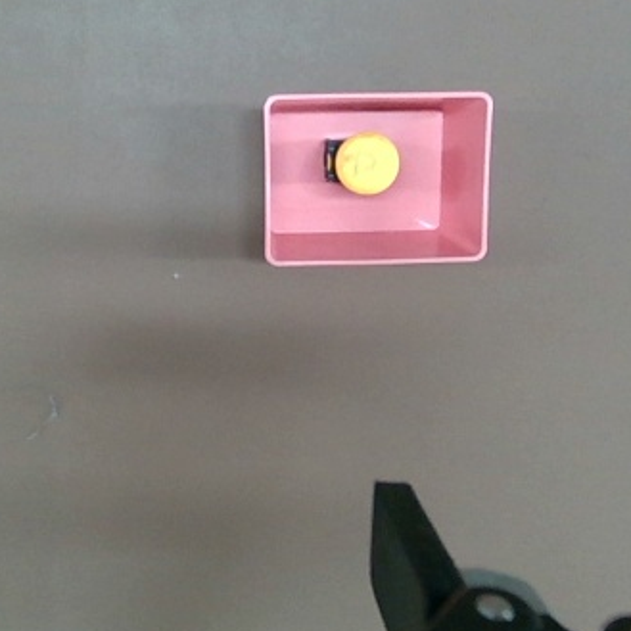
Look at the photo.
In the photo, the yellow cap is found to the right of the gripper.
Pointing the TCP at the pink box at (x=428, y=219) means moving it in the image up.
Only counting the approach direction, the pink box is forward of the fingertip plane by 38.4 cm.
